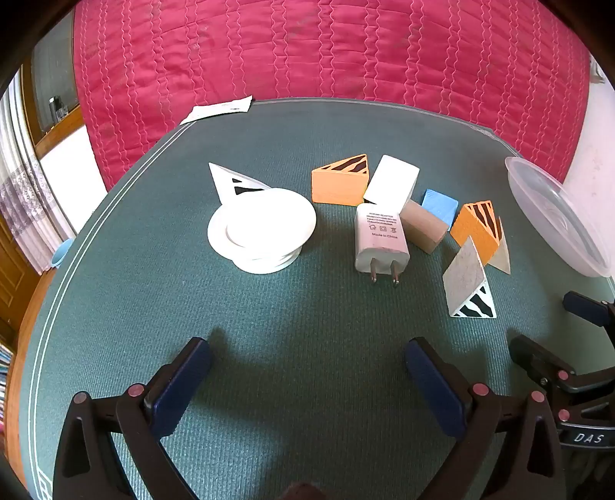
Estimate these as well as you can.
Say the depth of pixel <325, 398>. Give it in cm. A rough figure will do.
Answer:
Around 10 centimeters
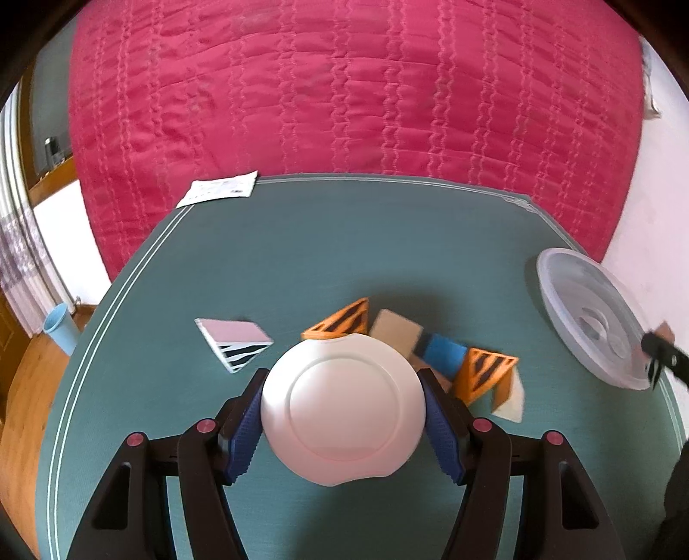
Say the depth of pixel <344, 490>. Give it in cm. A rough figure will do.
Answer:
Around 13 centimeters
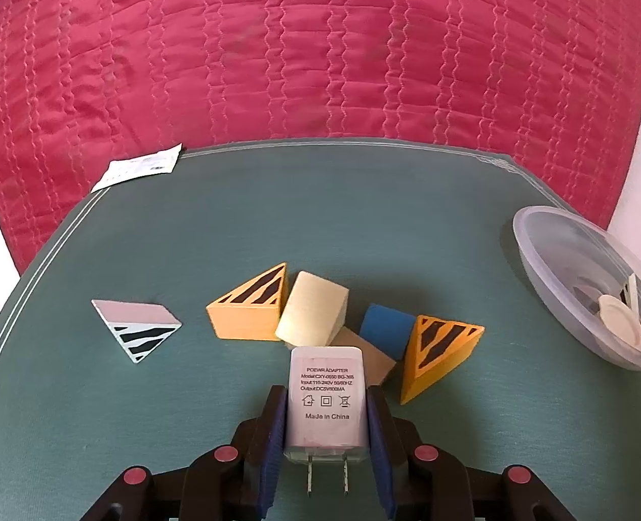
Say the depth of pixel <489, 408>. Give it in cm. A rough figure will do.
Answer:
Around 14 centimeters
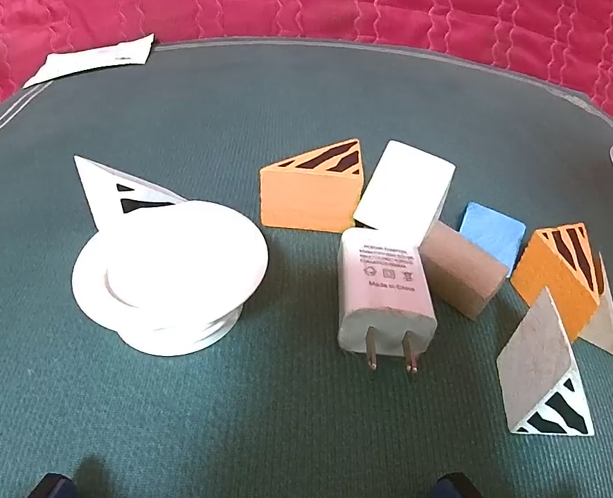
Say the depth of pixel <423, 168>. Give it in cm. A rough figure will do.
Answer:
Around 17 centimeters
